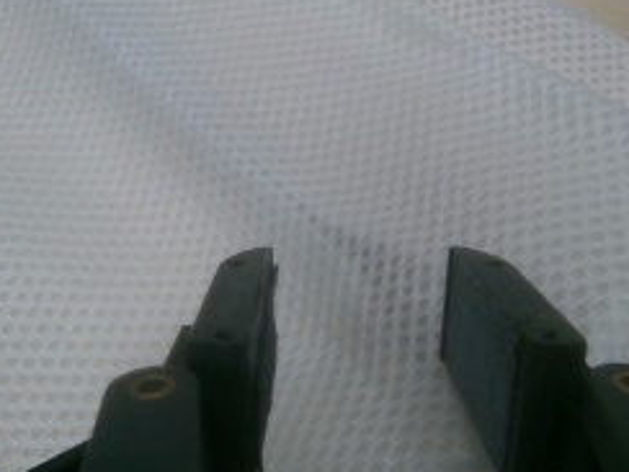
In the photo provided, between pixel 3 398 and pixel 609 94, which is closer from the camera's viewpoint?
pixel 3 398

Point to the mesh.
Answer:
[150,166]

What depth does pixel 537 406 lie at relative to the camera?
7.1 centimetres

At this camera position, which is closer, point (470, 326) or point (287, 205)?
point (470, 326)

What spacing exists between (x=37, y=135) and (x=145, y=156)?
36 mm

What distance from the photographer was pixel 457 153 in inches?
5.89

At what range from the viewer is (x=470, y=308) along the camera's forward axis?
90 mm

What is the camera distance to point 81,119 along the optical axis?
172 mm

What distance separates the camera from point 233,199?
157 mm

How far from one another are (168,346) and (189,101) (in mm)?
79

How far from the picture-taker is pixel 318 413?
0.110m

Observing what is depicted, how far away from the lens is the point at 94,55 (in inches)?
7.12

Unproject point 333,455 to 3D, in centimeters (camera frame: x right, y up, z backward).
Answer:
(0.4, -4.0, -10.1)

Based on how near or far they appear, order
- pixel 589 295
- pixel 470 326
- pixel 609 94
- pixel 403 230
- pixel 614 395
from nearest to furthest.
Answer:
pixel 614 395 < pixel 470 326 < pixel 589 295 < pixel 403 230 < pixel 609 94

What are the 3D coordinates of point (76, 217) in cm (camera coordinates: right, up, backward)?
(-6.7, 0.5, -15.6)

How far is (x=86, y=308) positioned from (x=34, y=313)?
11mm

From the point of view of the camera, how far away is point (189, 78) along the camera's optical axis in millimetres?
175

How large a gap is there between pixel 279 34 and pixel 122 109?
0.054 meters
